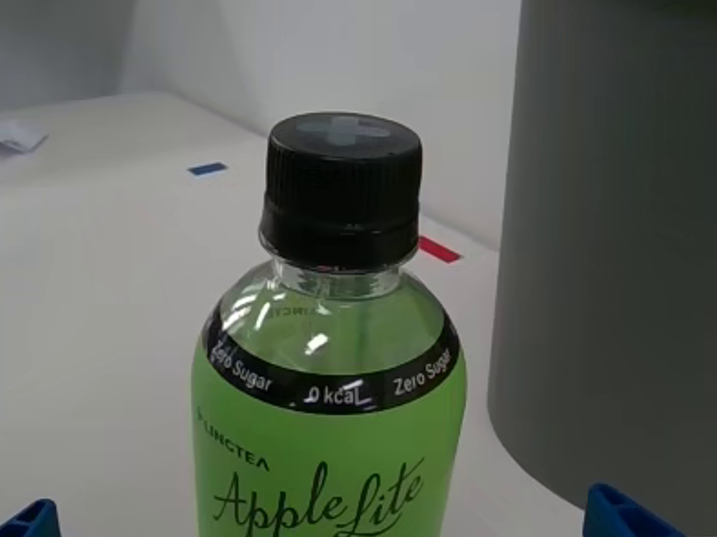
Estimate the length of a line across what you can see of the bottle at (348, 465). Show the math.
Actual size ≈ 5.7 cm
Edges: (197, 465), (452, 465)
Apparent size = 452 − 197 = 255 px
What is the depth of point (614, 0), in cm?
23.1
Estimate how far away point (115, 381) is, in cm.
40.0
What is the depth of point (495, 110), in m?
0.531
